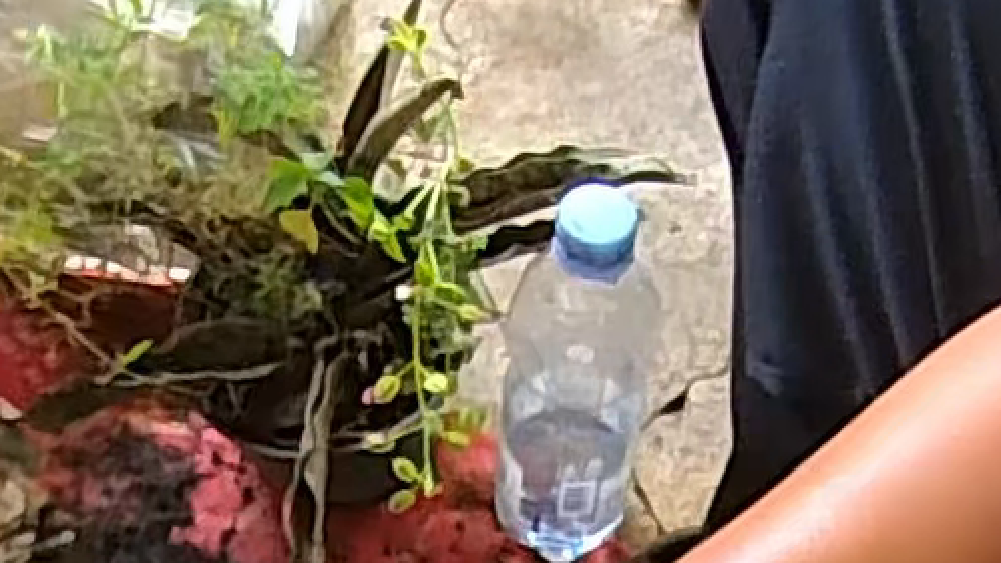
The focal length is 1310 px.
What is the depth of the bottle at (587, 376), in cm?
60.0
